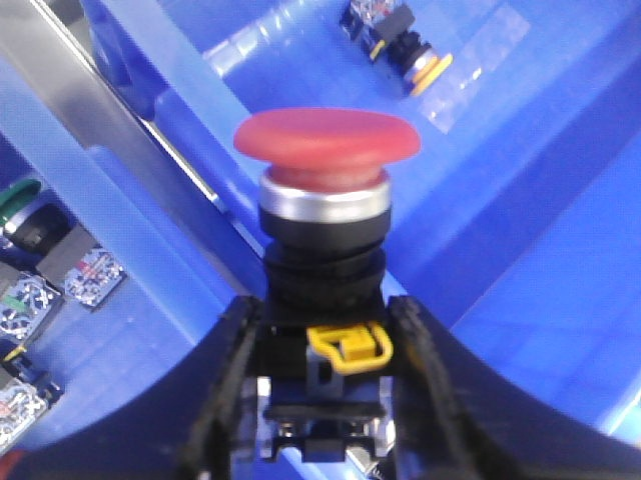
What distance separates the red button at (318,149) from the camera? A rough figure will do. It's about 0.09 meters away.
